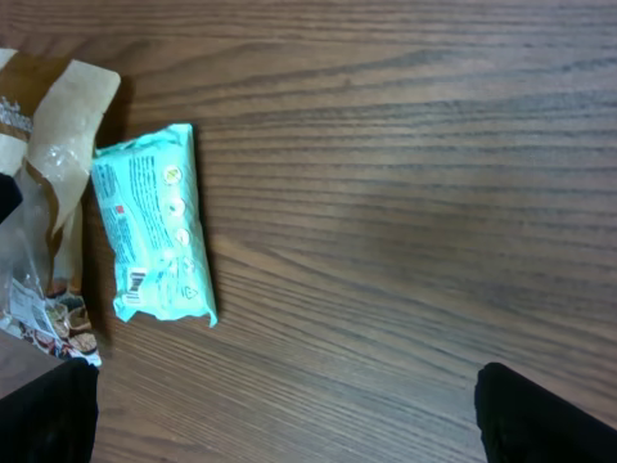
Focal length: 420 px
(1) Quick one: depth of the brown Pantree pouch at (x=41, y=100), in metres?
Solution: 0.27 metres
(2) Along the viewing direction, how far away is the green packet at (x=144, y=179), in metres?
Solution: 0.25 metres
